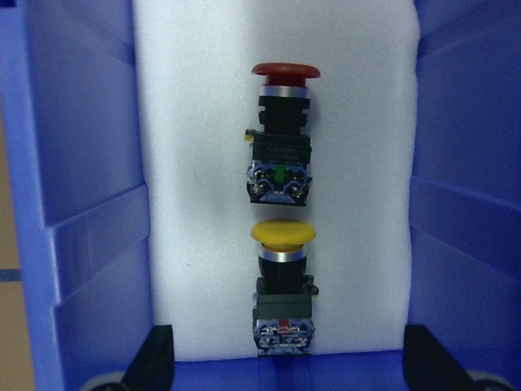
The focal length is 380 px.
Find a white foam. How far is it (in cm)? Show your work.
Location: (199, 48)
Edges: (146, 180), (408, 180)
Size in the image = 408 - 146 = 262 px
Actual size ~ 16.5 cm
Distance = focal length * actual size / size in the image = 380 * 16.5 / 262 = 23.9 cm
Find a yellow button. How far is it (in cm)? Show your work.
Location: (281, 235)
Edges: (251, 233), (313, 237)
Size in the image = sqrt((313 - 251)**2 + (237 - 233)**2) = 62 px
Actual size ~ 3.7 cm
Distance = focal length * actual size / size in the image = 380 * 3.7 / 62 = 22.7 cm
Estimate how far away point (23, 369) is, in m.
0.29
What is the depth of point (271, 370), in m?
0.25
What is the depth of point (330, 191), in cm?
24.1
